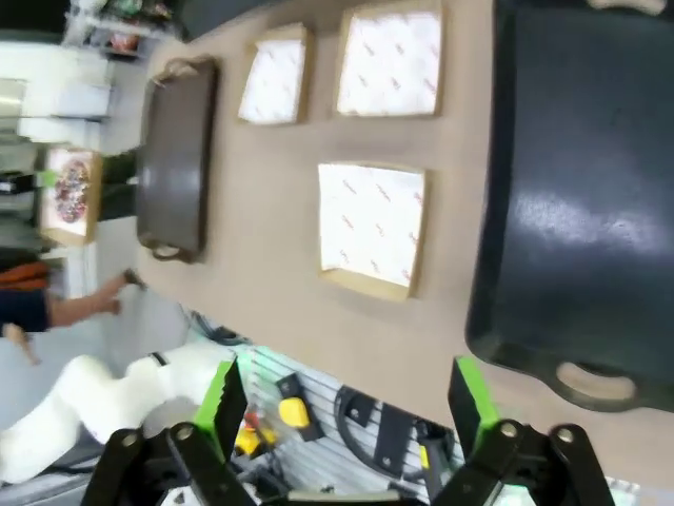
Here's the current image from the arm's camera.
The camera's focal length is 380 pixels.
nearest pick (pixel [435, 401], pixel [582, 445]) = Pixel [582, 445]
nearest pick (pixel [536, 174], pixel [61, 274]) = Pixel [536, 174]
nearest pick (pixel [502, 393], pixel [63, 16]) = Pixel [502, 393]
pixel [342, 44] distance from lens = 42.9 centimetres
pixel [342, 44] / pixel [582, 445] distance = 48.1 centimetres
